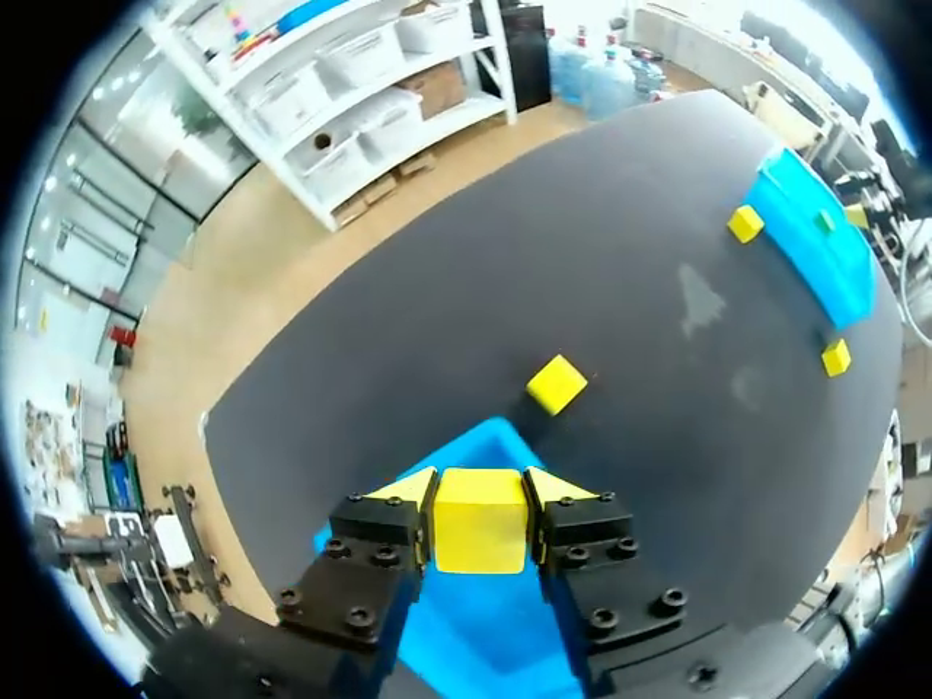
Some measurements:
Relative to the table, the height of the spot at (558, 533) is 162 mm.
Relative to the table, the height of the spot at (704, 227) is 0 mm.
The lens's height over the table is 242 mm.
